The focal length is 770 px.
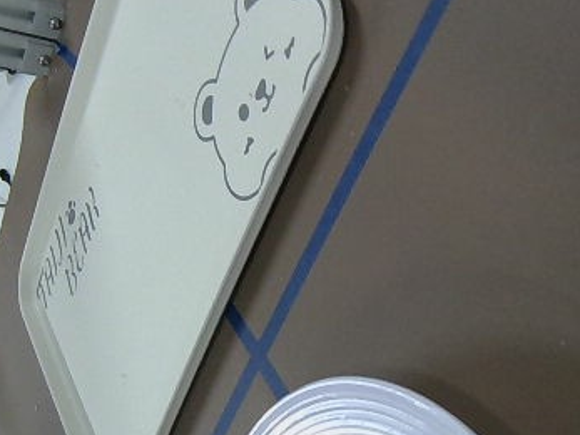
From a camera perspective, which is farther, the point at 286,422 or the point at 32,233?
the point at 32,233

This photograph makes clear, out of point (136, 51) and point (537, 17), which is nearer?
point (537, 17)

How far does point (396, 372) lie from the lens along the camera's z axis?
32.1 centimetres

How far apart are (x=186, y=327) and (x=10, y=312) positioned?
0.335 meters

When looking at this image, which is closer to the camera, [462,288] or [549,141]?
[549,141]

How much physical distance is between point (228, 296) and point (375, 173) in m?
0.121

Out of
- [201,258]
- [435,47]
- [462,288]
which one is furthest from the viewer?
[201,258]

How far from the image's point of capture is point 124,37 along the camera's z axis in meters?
0.566

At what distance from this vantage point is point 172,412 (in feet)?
1.494

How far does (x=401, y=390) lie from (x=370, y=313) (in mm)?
69

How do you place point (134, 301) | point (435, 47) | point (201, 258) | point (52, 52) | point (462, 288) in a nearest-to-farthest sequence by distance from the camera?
1. point (462, 288)
2. point (435, 47)
3. point (201, 258)
4. point (134, 301)
5. point (52, 52)

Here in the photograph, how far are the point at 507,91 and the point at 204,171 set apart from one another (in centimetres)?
22.0

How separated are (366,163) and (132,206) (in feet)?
0.773

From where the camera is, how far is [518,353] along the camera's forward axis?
27.1cm

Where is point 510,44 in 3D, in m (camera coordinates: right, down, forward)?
(0.083, -0.065, 0.287)

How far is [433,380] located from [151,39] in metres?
0.327

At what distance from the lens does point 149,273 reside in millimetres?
509

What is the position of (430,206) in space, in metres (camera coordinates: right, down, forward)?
(0.058, -0.005, 0.314)

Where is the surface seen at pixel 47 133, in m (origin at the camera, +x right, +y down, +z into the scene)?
(-0.200, -0.069, 0.673)

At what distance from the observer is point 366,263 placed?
34.2cm

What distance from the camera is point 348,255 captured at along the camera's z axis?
1.159 feet

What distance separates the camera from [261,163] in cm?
41.3

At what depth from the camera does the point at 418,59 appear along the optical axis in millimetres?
326
